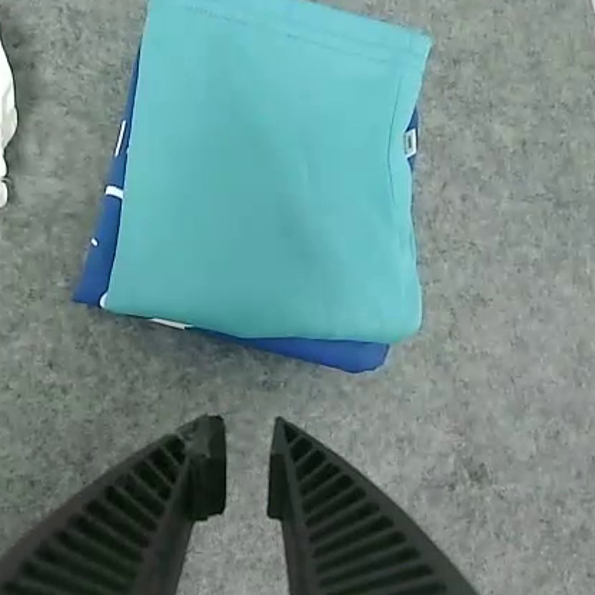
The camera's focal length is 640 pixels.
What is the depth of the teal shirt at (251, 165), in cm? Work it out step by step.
Real span ≈ 14.3 cm
Edges: (119, 132), (413, 206)
Span in the image = √((413 − 119)² + (206 − 132)²) = 303 px
Depth = focal length × real span ÷ span in the image = 640 × 14.3 ÷ 303 = 30.2 cm
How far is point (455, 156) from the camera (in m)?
0.398
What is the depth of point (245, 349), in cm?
32.5
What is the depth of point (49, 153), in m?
0.303
